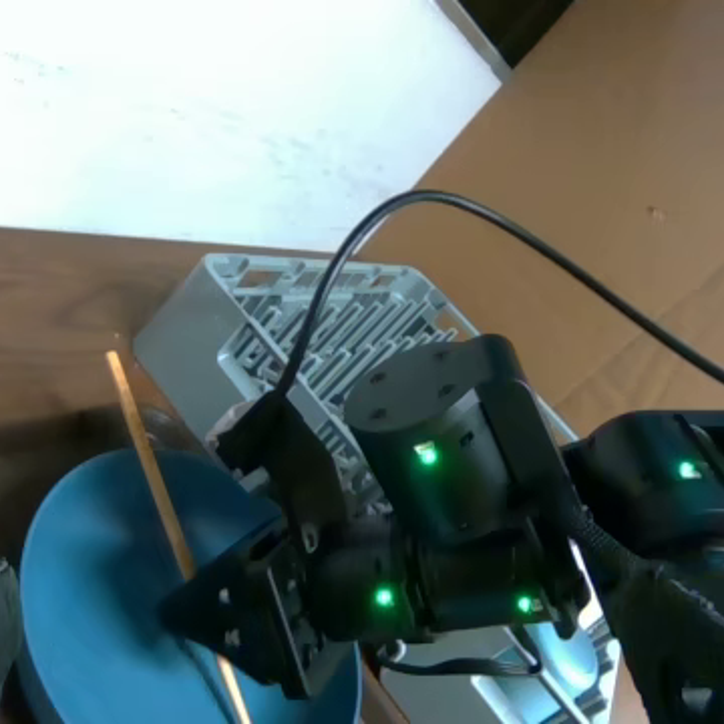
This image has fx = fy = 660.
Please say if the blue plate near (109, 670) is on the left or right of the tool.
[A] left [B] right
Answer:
A
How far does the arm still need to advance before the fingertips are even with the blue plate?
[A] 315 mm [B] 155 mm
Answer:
B
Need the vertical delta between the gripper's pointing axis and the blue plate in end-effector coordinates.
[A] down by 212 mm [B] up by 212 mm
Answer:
A
